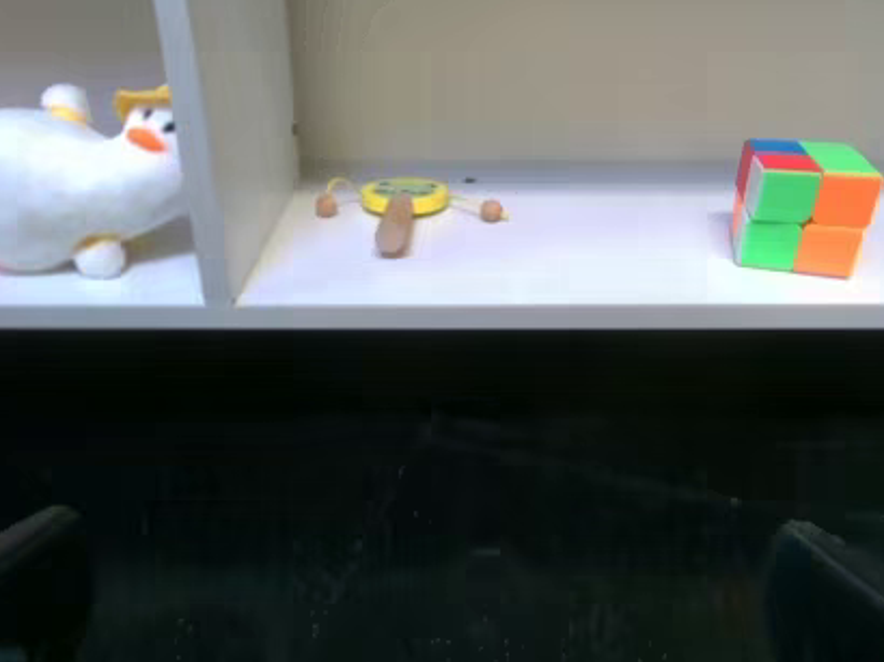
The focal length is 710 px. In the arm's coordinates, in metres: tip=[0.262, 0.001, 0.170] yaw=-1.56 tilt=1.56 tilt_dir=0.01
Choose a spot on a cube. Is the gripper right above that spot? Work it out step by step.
Cube: pixel (803, 205)
Going straight down, the gripper lands: below the picture
Offset right in the picture ≈ 0.164 m
Offset up in the picture ≈ 0.232 m
Picture right, in the arm's axes = (cos(yaw), sin(yaw)) = (cos(-1.56), sin(-1.56)) = (0.011, -1.000)
Picture up, in the arm's axes = (-sin(yaw), cos(yaw)) = (1.000, 0.011)
Move = offset right × picture right + offset up × picture up = 0.164 × (0.011, -1.000) + 0.232 × (1.000, 0.011) = (0.234, -0.161) m
Target = tip + move = (0.262, 0.001) + (0.234, -0.161) = (0.496, -0.160) m
Distance to move = √(0.234² + (-0.161)²) = 0.284 m
Lined up (within 0.02 m)? 0.284 ≥ 0.02, so no
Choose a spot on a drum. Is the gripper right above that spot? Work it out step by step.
Drum: pixel (399, 199)
Going straight down, the gripper lands: below the picture
Offset right in the picture ≈ -0.024 m
Offset up in the picture ≈ 0.303 m
Picture right, in the arm's axes = (cos(yaw), sin(yaw)) = (cos(-1.56), sin(-1.56)) = (0.011, -1.000)
Picture up, in the arm's axes = (-sin(yaw), cos(yaw)) = (1.000, 0.011)
Move = offset right × picture right + offset up × picture up = -0.024 × (0.011, -1.000) + 0.303 × (1.000, 0.011) = (0.303, 0.027) m
Target = tip + move = (0.262, 0.001) + (0.303, 0.027) = (0.565, 0.028) m
Distance to move = √(0.303² + 0.027²) = 0.304 m
Lined up (within 0.02 m)? 0.304 ≥ 0.02, so no
